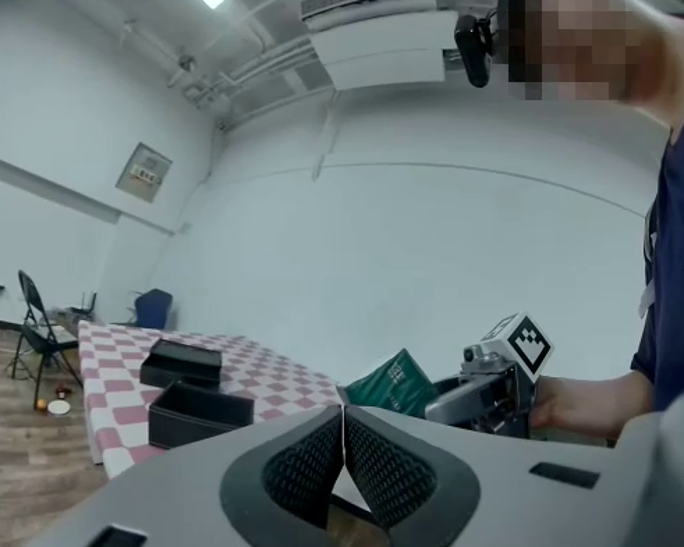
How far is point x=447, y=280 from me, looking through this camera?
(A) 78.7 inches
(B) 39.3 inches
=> (B)
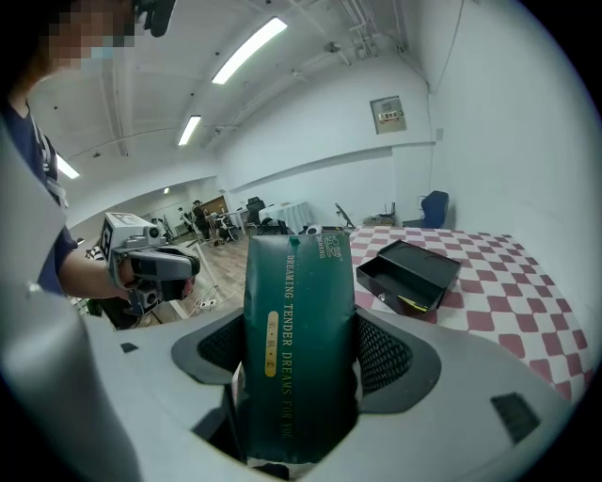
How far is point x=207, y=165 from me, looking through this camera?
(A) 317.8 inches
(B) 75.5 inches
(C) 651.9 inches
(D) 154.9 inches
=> (D)
